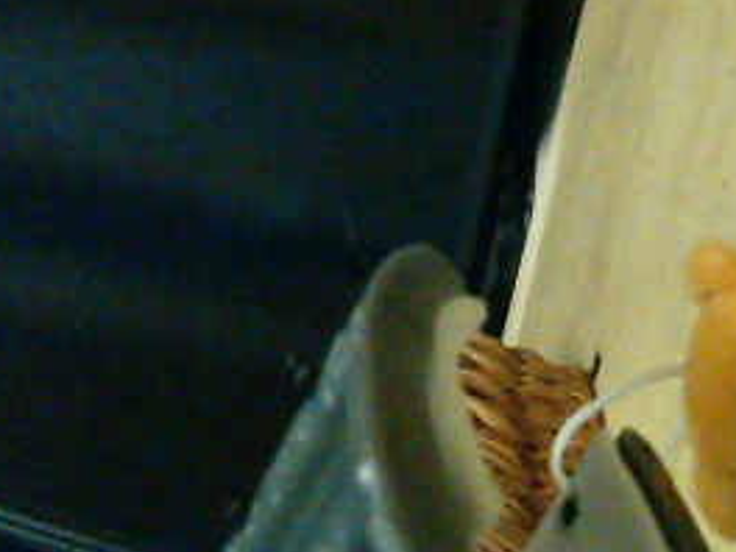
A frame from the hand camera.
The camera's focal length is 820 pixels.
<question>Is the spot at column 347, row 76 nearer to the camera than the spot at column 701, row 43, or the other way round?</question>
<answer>spot at column 701, row 43</answer>
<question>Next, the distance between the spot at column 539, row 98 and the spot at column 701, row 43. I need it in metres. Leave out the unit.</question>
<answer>0.342</answer>
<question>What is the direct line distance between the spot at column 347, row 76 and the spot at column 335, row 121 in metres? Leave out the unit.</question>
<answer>0.035</answer>
